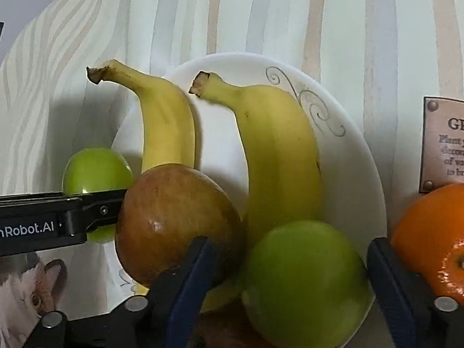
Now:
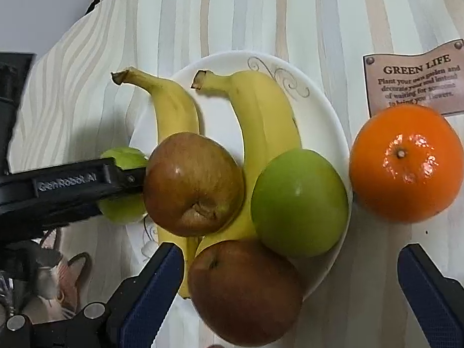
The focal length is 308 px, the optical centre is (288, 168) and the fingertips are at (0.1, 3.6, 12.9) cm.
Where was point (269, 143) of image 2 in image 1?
[282, 188]
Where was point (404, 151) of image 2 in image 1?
out of view
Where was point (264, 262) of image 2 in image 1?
out of view
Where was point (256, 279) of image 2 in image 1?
out of view
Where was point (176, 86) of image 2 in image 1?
[170, 87]
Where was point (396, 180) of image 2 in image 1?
[445, 291]
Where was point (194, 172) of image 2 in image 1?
[178, 232]
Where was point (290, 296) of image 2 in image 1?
out of view
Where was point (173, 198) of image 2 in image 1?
[150, 258]
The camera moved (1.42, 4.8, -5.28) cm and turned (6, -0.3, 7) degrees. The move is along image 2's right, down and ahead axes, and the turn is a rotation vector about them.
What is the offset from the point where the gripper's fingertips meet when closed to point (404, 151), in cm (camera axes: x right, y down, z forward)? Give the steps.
Match in image 1: out of view, so can't triangulate
Depth by eye: about 14.6 cm
Right of the camera: about 5.7 cm
Down from the camera: about -0.8 cm
Offset = (right, down, depth) - fingertips = (5.7, -0.8, 14.6) - (0.1, 3.6, 12.9) = (5.6, -4.4, 1.7) cm
Is that point where the fingertips would close? no
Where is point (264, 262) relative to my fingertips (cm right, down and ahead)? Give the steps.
Match in image 1: out of view, so can't triangulate
Depth by eye: about 17.2 cm
Right of the camera: about -1.4 cm
Down from the camera: about 5.4 cm
Offset = (right, down, depth) - fingertips = (-1.4, 5.4, 17.2) - (0.1, 3.6, 12.9) = (-1.5, 1.8, 4.3) cm
Is that point where the fingertips would close? no
